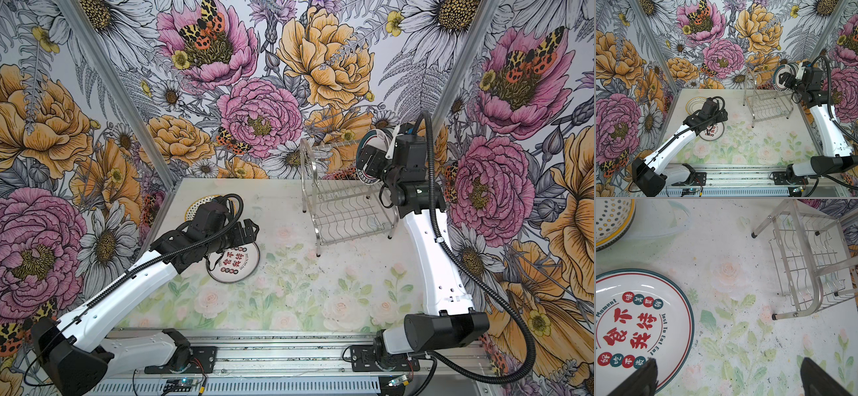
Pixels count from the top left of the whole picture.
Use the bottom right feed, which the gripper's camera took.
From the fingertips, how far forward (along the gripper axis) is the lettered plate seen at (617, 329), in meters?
Approx. 0.127 meters.
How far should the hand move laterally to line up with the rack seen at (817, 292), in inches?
Right 6.6 inches.
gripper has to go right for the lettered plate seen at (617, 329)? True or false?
False.
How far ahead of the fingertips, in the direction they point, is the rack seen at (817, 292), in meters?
Approx. 0.176 meters.
